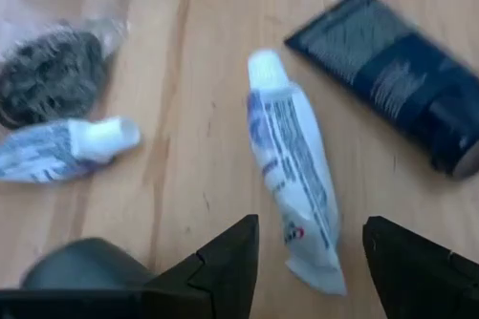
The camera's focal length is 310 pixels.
The end effector points straight at the dark blue tube @ (x=408, y=81) after shifting 0.031 meters to the right and 0.049 meters up.
Relative to where the jaws point in the wrist view, the dark grey bottle @ (x=86, y=265) is 0.010 meters down.
The along-axis distance from the fingertips to the dark blue tube @ (x=408, y=81) works out to 0.008 meters.
The arm's lateral step to align the jaws with the dark grey bottle @ (x=86, y=265) is 0.077 meters to the left.
